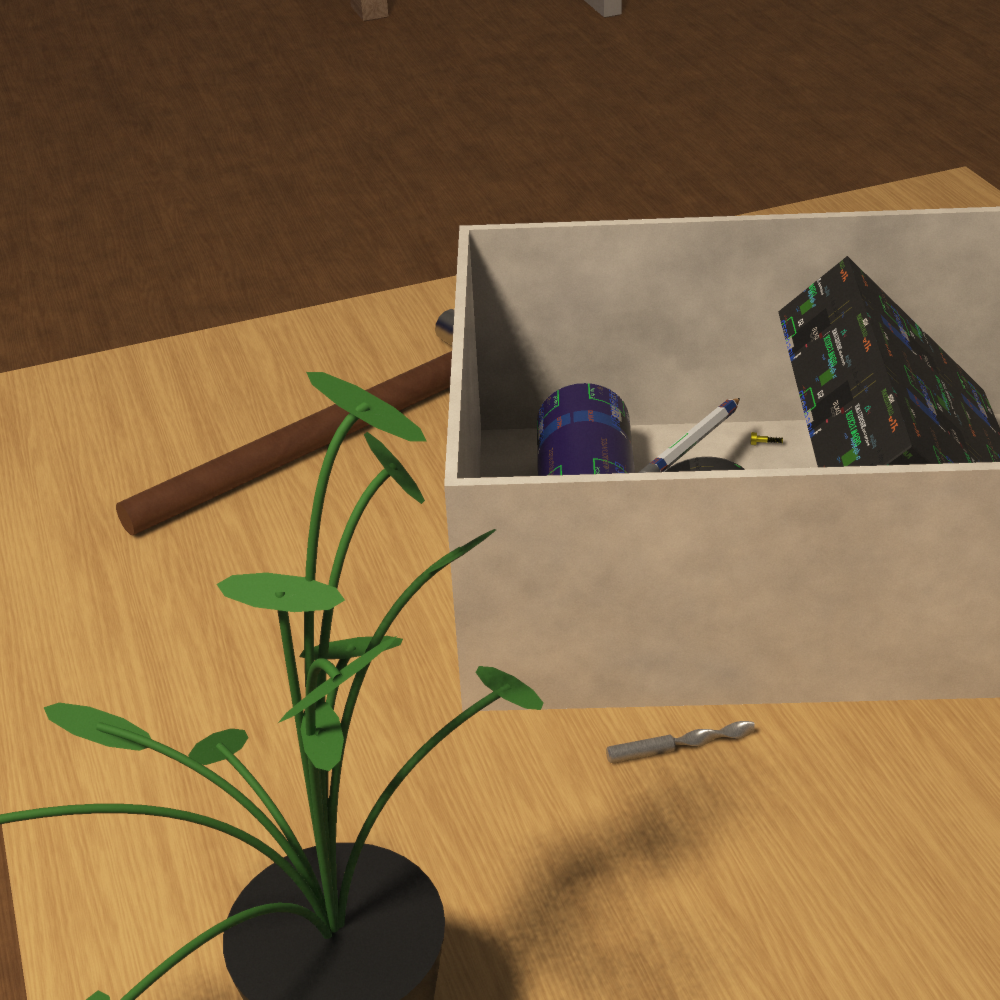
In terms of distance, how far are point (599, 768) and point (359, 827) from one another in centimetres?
14.2

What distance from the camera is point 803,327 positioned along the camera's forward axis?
3.499ft

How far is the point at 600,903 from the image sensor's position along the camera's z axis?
85.2cm

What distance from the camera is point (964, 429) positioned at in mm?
1022

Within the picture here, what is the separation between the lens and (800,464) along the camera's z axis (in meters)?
1.151

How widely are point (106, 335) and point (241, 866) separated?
77.64 inches

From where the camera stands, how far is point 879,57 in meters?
3.527

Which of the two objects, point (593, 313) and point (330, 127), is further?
point (330, 127)

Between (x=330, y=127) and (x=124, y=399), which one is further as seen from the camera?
(x=330, y=127)

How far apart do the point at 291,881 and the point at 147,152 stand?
9.074 ft

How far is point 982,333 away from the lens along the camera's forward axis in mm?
1148

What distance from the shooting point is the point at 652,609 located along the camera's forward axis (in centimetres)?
92.0

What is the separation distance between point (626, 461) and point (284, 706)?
28.0cm

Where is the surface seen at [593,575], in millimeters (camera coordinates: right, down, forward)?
(53, 43, 905)

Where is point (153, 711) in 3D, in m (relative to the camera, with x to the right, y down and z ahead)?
(-0.212, 0.129, 0.982)

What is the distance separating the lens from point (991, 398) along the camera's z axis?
1182mm

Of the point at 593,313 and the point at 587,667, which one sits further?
the point at 593,313
